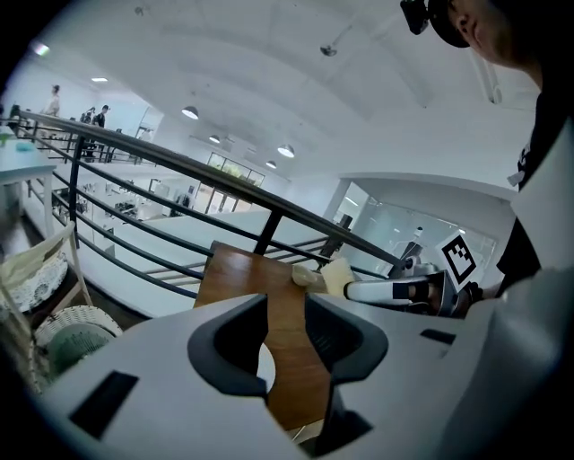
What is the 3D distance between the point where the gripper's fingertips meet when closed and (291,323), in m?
0.32

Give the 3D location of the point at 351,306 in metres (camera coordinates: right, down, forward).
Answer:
(0.041, 0.050, 0.075)

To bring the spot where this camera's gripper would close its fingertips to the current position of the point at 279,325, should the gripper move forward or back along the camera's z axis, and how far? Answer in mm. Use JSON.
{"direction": "forward", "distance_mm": 209}

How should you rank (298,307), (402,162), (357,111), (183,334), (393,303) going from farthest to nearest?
(357,111) → (402,162) → (298,307) → (393,303) → (183,334)

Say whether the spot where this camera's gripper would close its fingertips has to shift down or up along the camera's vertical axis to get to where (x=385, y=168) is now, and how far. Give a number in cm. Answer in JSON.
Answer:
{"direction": "up", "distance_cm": 116.4}

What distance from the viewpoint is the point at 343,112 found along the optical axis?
2.54 meters

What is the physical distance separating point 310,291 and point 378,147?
311.7 cm

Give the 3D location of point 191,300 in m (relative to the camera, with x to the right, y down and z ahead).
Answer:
(-0.612, 0.457, 0.710)

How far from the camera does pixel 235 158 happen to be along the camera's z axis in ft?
17.44

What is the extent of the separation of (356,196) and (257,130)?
13.932ft

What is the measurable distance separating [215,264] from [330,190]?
3.53 meters

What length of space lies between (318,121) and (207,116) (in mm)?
4168

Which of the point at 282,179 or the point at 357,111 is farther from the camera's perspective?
the point at 282,179

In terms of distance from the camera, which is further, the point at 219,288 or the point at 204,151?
the point at 204,151

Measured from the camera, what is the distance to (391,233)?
3.24 m

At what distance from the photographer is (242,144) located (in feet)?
16.53

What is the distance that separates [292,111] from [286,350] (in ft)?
15.18

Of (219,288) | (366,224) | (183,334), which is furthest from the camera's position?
(366,224)

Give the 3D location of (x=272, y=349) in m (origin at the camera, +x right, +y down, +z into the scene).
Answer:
(-0.032, 0.268, 0.245)

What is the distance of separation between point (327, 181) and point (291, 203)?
338.3 cm

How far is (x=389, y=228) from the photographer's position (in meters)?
3.31

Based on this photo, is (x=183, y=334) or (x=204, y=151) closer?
(x=183, y=334)

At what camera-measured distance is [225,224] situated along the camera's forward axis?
640 mm

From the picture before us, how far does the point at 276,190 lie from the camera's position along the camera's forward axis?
209.90 inches

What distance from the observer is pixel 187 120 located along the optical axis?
3.67 metres

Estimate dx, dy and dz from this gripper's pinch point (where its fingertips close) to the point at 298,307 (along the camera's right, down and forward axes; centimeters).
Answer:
(3.1, 21.0, 31.0)

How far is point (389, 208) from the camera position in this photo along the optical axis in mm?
3454
